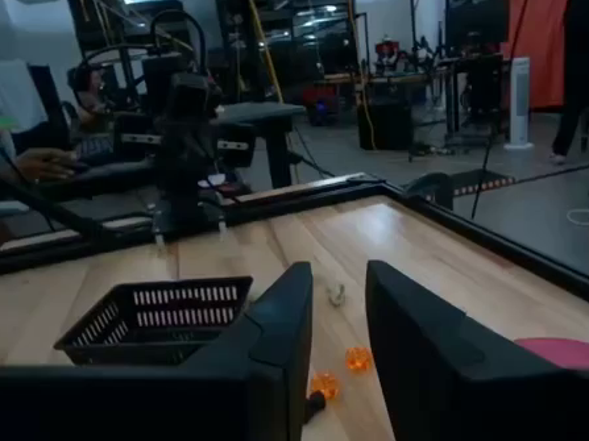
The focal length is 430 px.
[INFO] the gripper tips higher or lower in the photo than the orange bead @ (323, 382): higher
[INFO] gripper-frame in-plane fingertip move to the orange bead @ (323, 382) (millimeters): 10 to the right / 198 down
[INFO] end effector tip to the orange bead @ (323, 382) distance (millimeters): 267
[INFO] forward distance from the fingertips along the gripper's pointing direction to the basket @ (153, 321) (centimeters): 28.9
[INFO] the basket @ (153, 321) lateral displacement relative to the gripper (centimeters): 16.6 to the left
